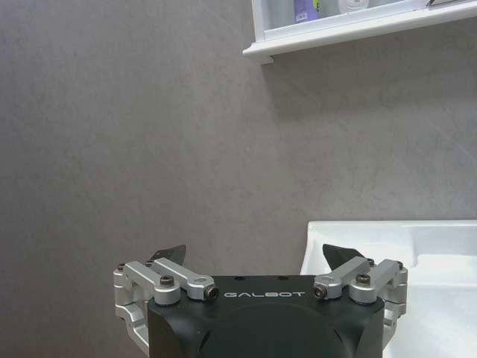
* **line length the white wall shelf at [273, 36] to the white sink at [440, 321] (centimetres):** 58
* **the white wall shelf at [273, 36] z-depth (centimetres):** 52
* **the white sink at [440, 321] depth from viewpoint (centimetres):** 51
